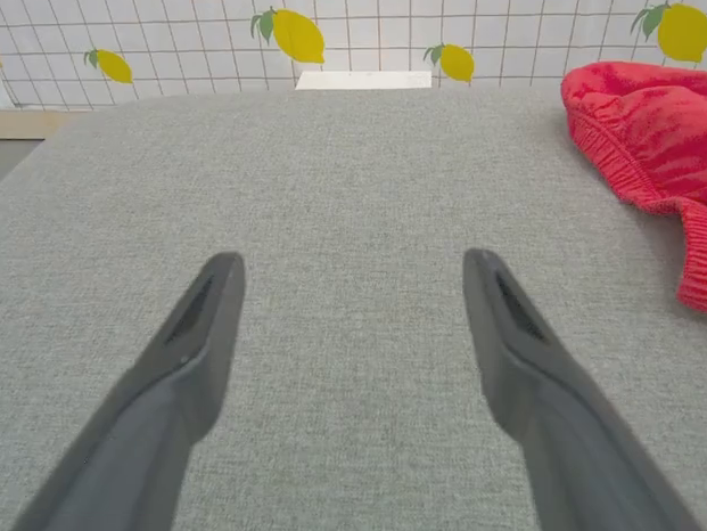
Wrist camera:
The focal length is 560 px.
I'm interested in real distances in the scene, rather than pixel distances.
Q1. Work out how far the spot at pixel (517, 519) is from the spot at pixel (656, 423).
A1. 6.4 cm

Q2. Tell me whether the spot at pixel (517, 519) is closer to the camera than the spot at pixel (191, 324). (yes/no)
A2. No

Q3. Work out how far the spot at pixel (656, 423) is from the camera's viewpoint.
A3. 20.8 cm

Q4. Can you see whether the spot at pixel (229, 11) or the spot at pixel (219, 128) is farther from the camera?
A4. The spot at pixel (229, 11)

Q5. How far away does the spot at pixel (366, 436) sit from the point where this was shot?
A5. 21.3 cm

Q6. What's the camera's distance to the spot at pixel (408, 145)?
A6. 34.8 cm

